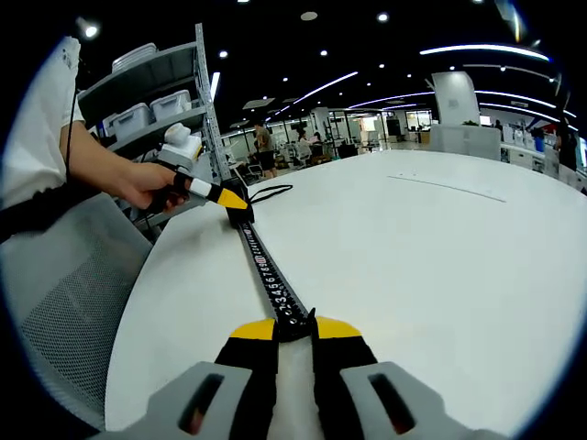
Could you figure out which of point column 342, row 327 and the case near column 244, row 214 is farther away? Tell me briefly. The case near column 244, row 214 is the farther one.
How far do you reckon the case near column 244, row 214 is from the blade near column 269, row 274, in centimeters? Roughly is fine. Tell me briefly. That's roughly 17 centimeters.
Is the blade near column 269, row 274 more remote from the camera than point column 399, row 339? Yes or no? yes
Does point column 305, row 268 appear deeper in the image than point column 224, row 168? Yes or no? no
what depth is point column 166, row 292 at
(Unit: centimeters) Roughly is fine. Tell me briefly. 19 centimeters from the camera.
